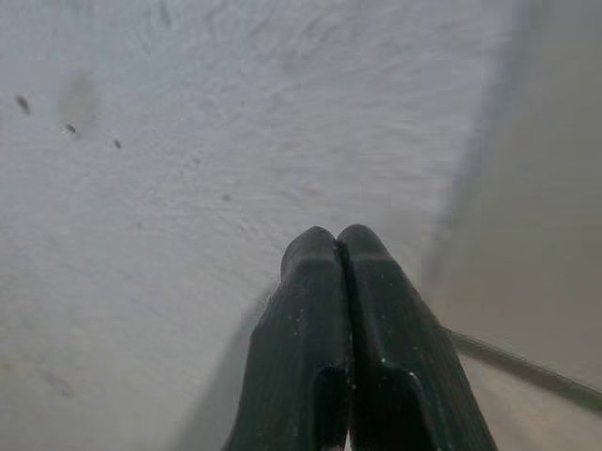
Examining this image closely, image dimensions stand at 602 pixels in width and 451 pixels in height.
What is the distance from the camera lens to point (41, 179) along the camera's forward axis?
21.0cm

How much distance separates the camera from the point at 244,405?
0.181 ft

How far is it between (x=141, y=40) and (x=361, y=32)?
0.294 ft

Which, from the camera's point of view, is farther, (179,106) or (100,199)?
(100,199)

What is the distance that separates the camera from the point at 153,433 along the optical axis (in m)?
0.228

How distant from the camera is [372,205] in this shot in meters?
0.121

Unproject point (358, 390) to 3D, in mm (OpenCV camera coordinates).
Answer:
(10, 28, 62)

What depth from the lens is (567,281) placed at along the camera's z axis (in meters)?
0.100

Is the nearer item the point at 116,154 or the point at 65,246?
the point at 116,154

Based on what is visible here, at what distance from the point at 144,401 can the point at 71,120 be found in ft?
0.526

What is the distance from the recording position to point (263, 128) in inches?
5.20

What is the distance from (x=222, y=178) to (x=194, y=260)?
0.043 metres

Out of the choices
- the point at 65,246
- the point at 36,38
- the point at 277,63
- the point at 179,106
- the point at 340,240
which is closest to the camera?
the point at 340,240

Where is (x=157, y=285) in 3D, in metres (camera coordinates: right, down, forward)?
(-0.070, 0.032, 0.186)

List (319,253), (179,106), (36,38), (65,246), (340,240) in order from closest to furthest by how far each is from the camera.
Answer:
(319,253) < (340,240) < (179,106) < (36,38) < (65,246)

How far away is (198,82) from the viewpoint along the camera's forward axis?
140 mm

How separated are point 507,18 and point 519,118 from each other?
2.4 centimetres

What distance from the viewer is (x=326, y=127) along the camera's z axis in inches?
4.77

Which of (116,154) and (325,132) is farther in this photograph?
(116,154)

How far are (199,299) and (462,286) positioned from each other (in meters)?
0.113

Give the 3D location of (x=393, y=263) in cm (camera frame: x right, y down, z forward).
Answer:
(1.9, 0.9, 8.0)

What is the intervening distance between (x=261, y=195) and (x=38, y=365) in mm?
257

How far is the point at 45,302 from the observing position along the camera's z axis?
0.250 m
